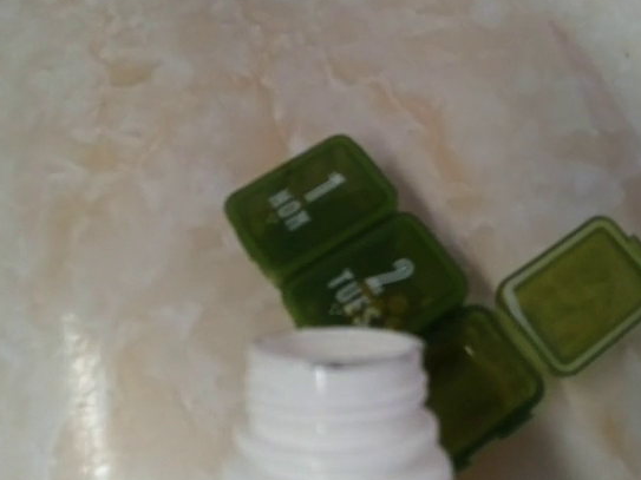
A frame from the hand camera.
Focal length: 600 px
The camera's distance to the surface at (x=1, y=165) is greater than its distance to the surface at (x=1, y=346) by 1.2 in.
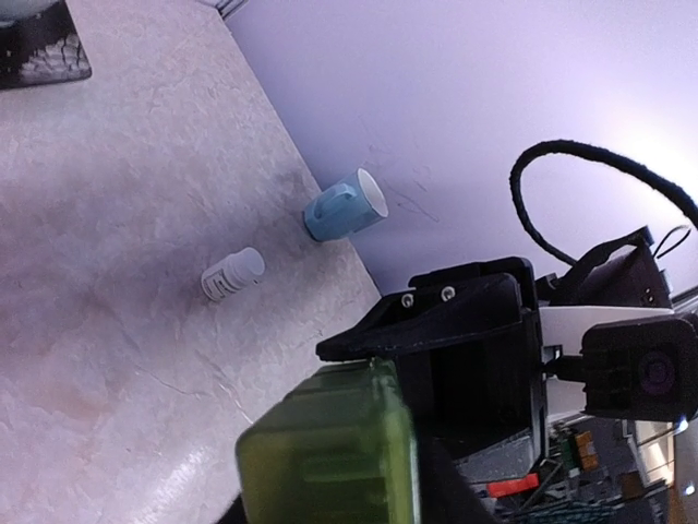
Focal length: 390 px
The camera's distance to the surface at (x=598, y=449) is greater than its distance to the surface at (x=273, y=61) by 90.1 in.
